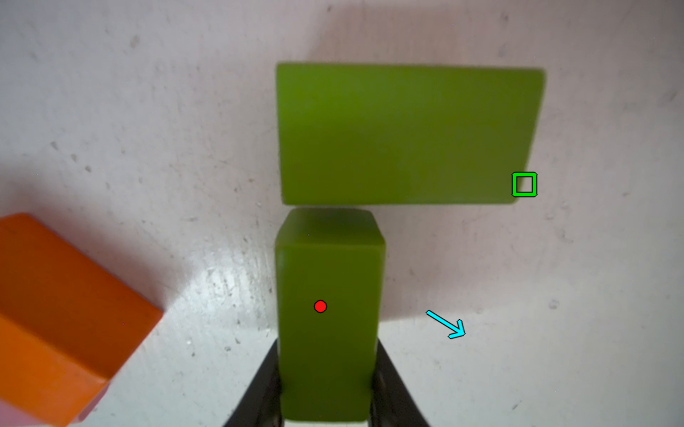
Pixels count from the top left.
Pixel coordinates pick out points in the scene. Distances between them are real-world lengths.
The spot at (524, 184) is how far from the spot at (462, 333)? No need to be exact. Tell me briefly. I get 67mm.
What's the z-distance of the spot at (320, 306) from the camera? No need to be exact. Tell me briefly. 69mm from the camera.
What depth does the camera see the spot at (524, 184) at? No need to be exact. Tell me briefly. Somewhere near 92mm.
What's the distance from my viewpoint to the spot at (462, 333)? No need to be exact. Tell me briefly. That's 112mm.
